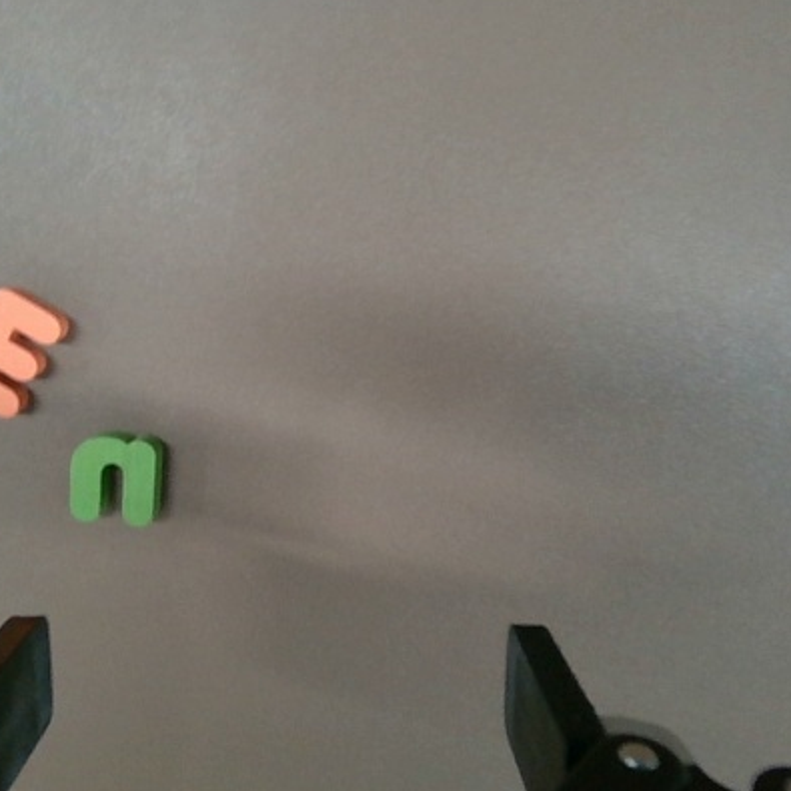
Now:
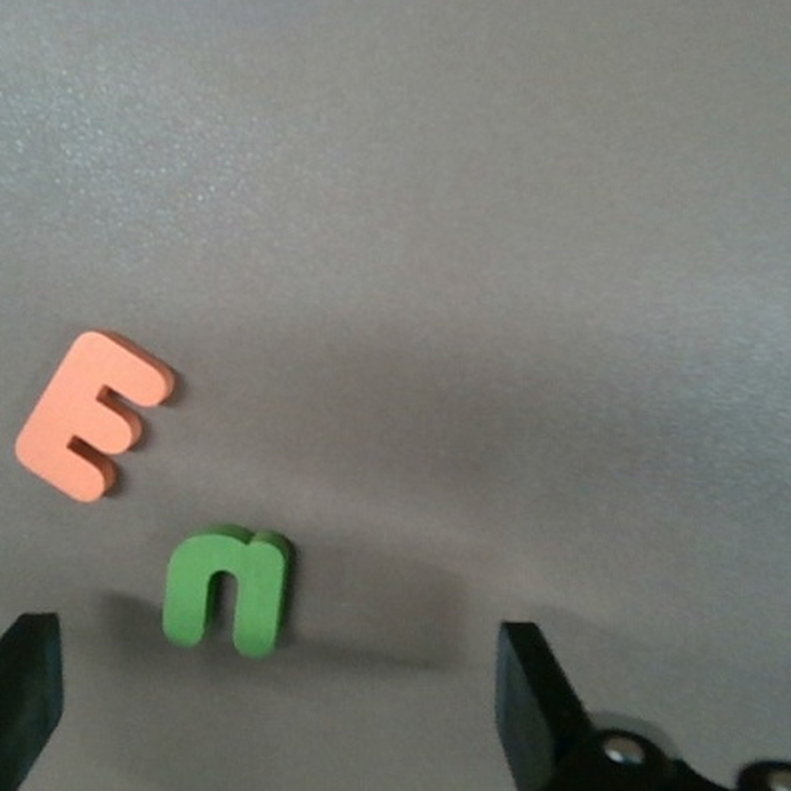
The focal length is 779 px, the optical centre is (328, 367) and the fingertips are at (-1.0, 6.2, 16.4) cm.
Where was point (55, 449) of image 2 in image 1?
out of view
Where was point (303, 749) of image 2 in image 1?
[184, 593]
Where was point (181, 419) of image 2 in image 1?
[75, 353]
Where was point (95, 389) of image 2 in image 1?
[7, 332]
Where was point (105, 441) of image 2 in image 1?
[17, 372]
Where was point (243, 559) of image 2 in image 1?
[126, 455]
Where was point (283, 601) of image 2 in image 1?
[160, 484]
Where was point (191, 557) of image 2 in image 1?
[87, 455]
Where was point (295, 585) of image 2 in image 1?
[169, 473]
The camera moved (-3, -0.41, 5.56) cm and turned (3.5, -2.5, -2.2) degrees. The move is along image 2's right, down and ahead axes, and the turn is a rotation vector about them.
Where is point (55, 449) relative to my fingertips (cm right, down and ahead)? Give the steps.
Match in image 1: out of view, so can't triangulate
Depth ≈ 15.5 cm
Right of the camera = (x - centre x) · depth / focal length = (55 - 328) · 15.5 / 779 = -5.4 cm
Down from the camera = (y - centre y) · depth / focal length = (449 - 367) · 15.5 / 779 = 1.6 cm
Offset = (right, down, depth) - fingertips = (-5.4, 1.6, 15.5) - (-1.0, 6.2, 16.4) = (-4.4, -4.6, -0.9) cm
Between the fingers? no
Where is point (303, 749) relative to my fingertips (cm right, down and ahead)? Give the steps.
Match in image 1: (184, 593)
Lens distortion: small
Without the rotation = (184, 593) rotated by (-3.5, 2.5, 2.2) degrees = (207, 639)
Disparity in y = 639 - 749 = -110 px
Pixels from centre = 639 - 367 = 272 px
Depth = (focal length · move down - pixels from centre · move ahead) / disparity = (779 · (-0.41) - 272 · 5.56) / (-110) = (-319.39 - 1512.32) / (-110) = -1831.71 / (-110) = 16.7 cm
Right of the camera = (x - centre x) · depth / focal length = (303 - 328) · 16.7 / 779 = -0.5 cm
Down from the camera = (y - centre y) · depth / focal length = (749 - 367) · 16.7 / 779 = 8.2 cm
Offset = (right, down, depth) - fingertips = (-0.5, 8.2, 16.7) - (-1.0, 6.2, 16.4) = (0.5, 2.0, 0.3) cm
Between the fingers? no
